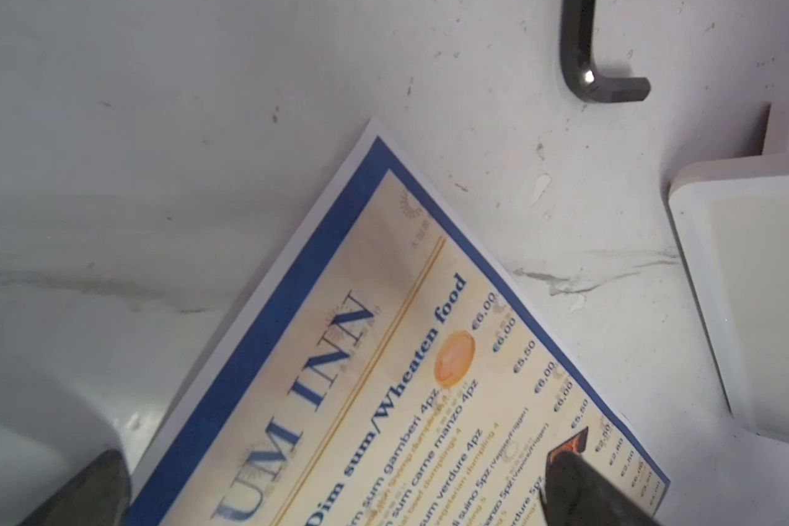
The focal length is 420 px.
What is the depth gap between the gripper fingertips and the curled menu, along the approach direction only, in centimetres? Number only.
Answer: 2.0
